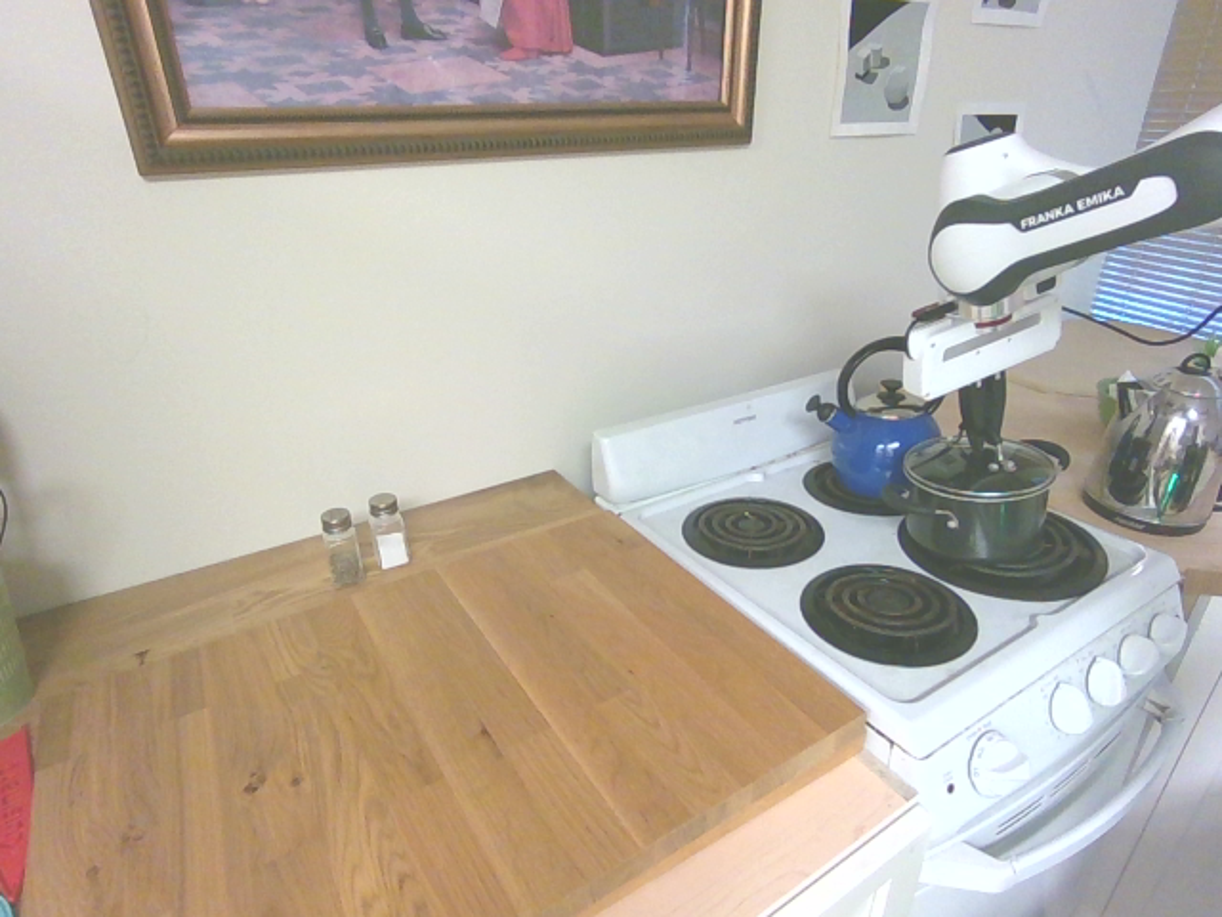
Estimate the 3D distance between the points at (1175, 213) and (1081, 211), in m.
0.062
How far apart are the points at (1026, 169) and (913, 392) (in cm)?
24.1
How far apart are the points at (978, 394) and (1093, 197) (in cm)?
32.4
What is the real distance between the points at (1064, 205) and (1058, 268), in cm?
11.4
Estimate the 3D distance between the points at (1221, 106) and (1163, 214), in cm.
7.5
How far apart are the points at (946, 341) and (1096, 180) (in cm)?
26.1
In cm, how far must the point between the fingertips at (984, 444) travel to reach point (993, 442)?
1.3
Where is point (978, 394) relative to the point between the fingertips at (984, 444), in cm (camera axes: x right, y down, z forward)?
-2.9, -5.5, -4.5
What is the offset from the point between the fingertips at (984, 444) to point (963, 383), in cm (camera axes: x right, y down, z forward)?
-5.7, -6.6, -6.8
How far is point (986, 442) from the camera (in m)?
0.895
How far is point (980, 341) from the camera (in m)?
0.834
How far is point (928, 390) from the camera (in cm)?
82.9
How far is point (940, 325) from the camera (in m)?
0.822
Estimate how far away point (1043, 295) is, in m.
0.819
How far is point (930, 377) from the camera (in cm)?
82.4
